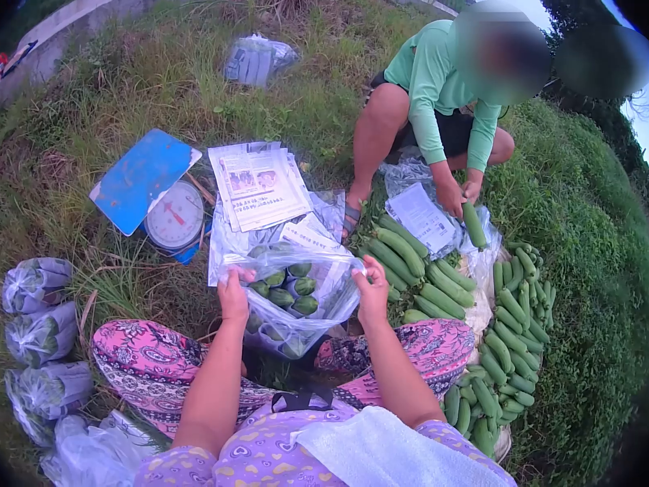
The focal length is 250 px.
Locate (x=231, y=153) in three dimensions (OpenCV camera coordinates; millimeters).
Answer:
(-315, -306, 767)

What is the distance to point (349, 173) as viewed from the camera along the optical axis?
0.999 meters

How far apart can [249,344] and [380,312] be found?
0.376 metres

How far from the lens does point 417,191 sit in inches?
40.82

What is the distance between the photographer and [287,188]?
86.6cm

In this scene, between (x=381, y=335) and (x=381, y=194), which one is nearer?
(x=381, y=335)

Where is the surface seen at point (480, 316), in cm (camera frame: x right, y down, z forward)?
(67.8, 31.6, 89.6)

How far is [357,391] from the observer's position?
1.406ft

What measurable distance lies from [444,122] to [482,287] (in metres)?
0.738

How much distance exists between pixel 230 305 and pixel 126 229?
1.148 feet

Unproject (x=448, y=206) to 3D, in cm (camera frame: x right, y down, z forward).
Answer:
(38.9, -11.5, 70.4)

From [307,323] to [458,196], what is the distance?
0.598 m

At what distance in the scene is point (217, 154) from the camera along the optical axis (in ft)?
2.428

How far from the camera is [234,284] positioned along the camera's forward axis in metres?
0.436

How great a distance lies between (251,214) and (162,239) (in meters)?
0.300

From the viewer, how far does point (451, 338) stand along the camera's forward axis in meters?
0.456

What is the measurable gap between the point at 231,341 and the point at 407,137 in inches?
31.33

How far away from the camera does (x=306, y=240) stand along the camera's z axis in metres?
0.824

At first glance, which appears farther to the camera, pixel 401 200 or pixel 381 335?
pixel 401 200

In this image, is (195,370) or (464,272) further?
(464,272)

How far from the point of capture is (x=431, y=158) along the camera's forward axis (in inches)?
26.51

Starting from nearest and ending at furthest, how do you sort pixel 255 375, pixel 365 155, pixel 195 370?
pixel 195 370, pixel 255 375, pixel 365 155

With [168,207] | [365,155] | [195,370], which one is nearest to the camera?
[195,370]
